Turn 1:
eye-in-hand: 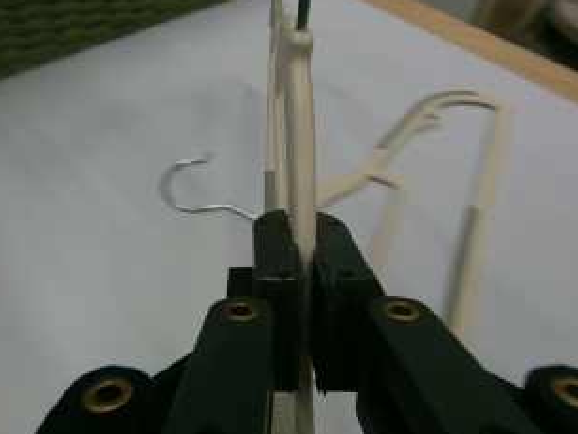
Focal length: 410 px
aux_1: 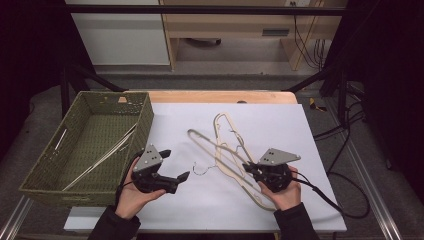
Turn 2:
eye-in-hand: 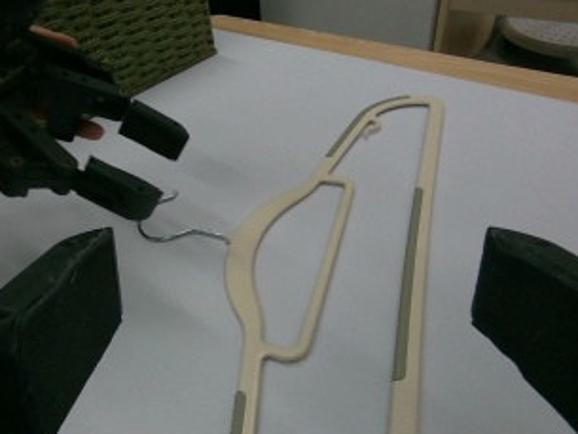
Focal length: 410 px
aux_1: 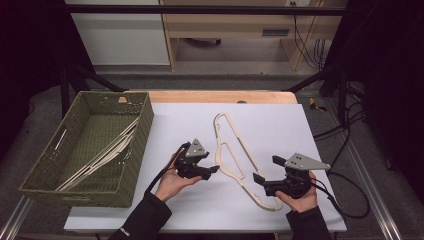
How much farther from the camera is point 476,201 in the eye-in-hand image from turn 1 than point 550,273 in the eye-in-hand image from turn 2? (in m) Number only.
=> 0.211
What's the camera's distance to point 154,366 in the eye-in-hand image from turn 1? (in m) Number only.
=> 0.200
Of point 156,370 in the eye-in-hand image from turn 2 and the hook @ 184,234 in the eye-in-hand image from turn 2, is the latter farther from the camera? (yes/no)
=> Yes.
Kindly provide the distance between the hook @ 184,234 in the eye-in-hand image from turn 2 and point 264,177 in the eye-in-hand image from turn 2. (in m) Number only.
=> 0.082
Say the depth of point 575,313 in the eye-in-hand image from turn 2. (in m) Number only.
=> 0.074
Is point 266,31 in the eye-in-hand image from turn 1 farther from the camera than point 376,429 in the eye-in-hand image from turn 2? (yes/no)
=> Yes.
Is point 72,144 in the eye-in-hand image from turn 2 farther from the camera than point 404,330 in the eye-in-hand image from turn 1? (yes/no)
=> Yes.
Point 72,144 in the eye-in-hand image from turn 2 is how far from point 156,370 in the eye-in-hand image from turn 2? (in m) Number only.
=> 0.274
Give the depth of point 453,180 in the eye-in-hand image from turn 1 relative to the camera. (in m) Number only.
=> 0.300
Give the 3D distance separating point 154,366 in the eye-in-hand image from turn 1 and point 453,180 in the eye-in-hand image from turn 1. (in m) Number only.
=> 0.231
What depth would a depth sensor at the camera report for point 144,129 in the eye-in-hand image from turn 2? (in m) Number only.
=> 0.247
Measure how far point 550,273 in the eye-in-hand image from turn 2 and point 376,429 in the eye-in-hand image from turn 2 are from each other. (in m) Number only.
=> 0.141
